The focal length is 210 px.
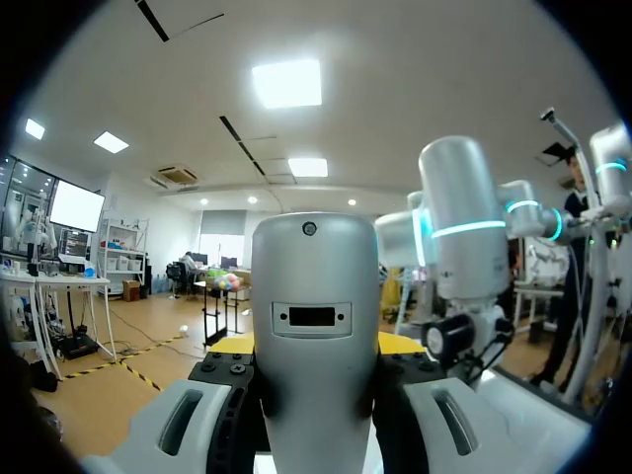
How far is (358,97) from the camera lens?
170.2 cm

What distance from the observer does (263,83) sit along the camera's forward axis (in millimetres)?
1405

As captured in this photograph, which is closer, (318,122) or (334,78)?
(334,78)

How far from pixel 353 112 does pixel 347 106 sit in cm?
11.6

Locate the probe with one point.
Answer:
[313,285]

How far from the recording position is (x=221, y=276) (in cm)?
207.0

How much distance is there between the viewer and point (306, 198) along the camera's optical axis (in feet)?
15.006

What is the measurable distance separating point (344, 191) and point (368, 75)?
2784 millimetres

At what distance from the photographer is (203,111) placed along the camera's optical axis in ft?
5.710

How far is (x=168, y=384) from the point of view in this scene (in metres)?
1.016

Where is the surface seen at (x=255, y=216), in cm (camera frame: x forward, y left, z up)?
(532.5, 174.5, 73.7)

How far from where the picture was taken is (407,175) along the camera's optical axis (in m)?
3.299

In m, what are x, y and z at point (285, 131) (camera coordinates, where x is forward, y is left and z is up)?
(2.353, 0.447, 1.429)

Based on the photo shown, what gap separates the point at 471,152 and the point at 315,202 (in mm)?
4724

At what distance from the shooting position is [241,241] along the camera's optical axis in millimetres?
5217

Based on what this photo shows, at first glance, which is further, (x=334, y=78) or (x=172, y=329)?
(x=172, y=329)

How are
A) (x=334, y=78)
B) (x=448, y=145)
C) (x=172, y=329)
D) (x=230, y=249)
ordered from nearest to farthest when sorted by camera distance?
(x=448, y=145) < (x=334, y=78) < (x=172, y=329) < (x=230, y=249)

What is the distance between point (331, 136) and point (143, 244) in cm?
447.4
